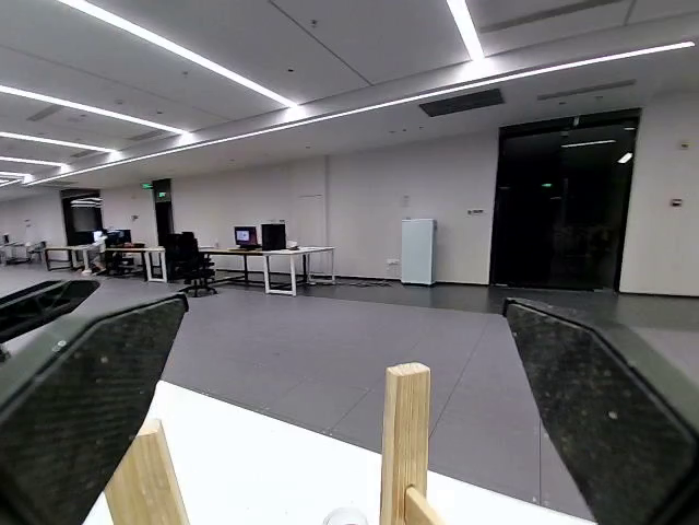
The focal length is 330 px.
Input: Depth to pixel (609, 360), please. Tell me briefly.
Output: The range from the camera to pixel (609, 360) is 6.1 centimetres.
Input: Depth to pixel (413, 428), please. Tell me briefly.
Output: The range from the camera to pixel (413, 428) is 20.2 centimetres.
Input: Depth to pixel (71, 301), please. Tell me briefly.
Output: The range from the camera to pixel (71, 301) is 26.0 centimetres.
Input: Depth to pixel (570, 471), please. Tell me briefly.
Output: The range from the camera to pixel (570, 471) is 7.0 centimetres.
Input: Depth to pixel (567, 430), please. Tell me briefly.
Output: The range from the camera to pixel (567, 430) is 7.0 centimetres.
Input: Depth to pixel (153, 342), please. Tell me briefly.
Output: The range from the camera to pixel (153, 342) is 8.3 centimetres.
